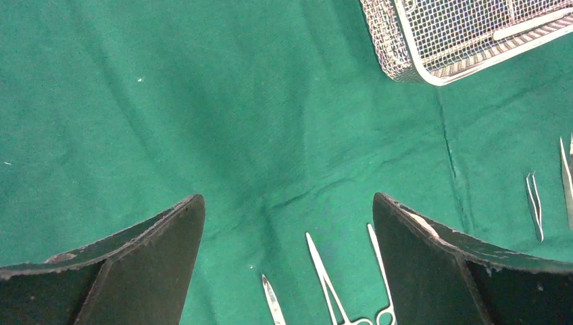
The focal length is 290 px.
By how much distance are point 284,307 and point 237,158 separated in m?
0.175

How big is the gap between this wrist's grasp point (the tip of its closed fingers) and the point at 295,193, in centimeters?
15.7

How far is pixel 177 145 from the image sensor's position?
0.275 m

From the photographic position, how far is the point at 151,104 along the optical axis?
26.5cm

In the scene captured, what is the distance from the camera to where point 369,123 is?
0.310 meters

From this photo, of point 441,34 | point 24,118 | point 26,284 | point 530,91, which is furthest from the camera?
point 530,91

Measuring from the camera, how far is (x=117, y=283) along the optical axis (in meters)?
0.074

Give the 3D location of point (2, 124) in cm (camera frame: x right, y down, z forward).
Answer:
(-24.4, -3.3, 24.5)

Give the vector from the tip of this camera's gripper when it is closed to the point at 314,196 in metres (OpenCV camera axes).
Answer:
(0.027, 0.016, 0.161)

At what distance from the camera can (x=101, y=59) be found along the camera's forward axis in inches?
9.91

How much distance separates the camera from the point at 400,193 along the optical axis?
331mm

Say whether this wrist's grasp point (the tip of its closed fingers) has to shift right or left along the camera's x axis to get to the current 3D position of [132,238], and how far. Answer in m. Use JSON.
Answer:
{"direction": "left", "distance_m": 0.047}

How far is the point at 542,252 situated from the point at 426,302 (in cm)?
42.3

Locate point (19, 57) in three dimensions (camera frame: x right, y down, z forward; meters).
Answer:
(-0.224, -0.088, 0.240)

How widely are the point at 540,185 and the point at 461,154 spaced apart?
13.0cm

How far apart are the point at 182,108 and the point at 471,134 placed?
1.045 ft

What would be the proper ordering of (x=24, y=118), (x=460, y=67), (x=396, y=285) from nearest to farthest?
(x=396, y=285) < (x=24, y=118) < (x=460, y=67)

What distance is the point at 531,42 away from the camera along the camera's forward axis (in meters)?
0.261

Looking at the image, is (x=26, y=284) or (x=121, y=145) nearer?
(x=26, y=284)

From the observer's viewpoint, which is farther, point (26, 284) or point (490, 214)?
point (490, 214)

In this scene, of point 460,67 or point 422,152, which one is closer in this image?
point 460,67

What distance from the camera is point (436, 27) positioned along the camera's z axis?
30.6cm

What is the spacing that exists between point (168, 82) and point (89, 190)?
0.123m

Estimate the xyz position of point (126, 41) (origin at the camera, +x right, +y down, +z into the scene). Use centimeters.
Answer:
(-14.4, -10.7, 25.4)

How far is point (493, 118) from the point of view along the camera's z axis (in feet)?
1.116

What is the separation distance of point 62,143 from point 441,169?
0.386 metres

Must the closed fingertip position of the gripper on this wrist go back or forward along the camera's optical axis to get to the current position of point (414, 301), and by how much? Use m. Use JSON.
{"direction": "back", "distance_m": 0.050}
